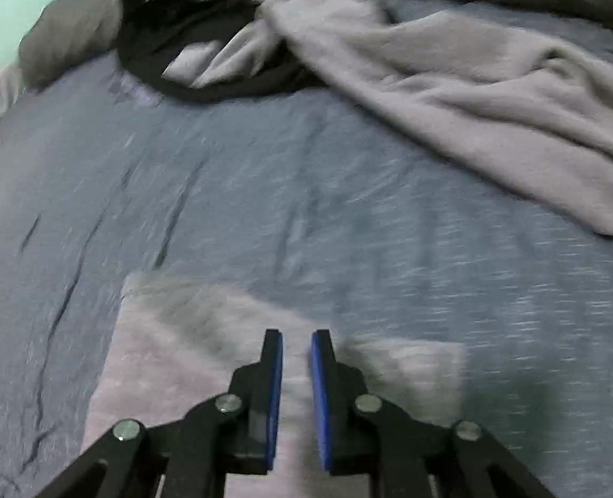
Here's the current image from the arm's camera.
Of the spot at pixel column 222, row 234 and the spot at pixel column 260, row 387, which one is farther from the camera?
=> The spot at pixel column 222, row 234
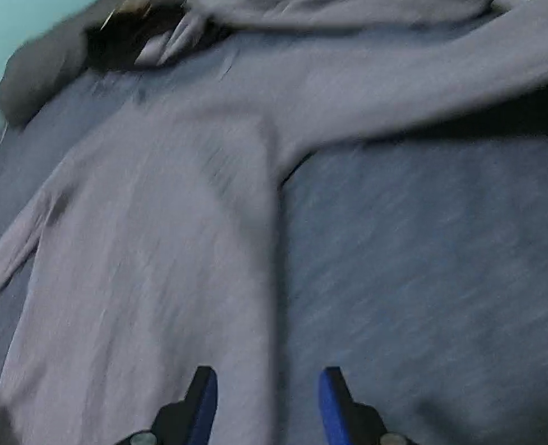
Of the spot at pixel column 358, row 186 and the spot at pixel column 211, row 357, which one is farther from the camera?
=> The spot at pixel column 358, row 186
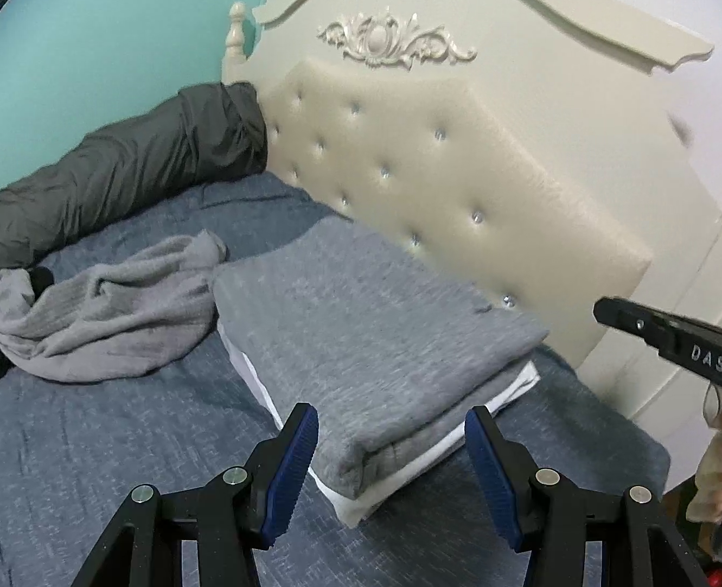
Of the spot at pixel column 532, row 345 and the spot at pixel column 258, row 239, which one is farther from the camera?
=> The spot at pixel column 258, row 239
